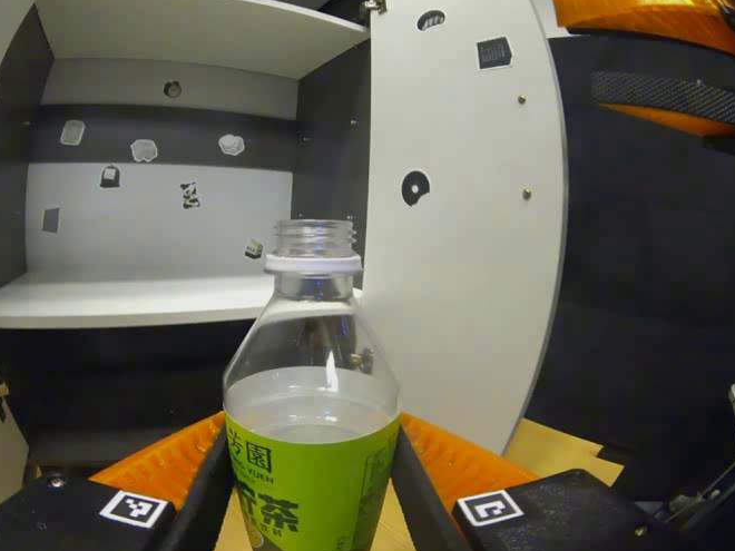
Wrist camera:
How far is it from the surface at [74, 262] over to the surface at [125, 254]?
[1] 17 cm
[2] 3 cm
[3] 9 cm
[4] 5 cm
3
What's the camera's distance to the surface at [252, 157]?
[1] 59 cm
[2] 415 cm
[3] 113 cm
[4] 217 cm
1
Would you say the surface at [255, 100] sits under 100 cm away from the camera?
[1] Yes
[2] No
1
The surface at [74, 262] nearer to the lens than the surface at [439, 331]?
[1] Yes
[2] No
2
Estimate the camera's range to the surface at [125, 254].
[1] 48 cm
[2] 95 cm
1
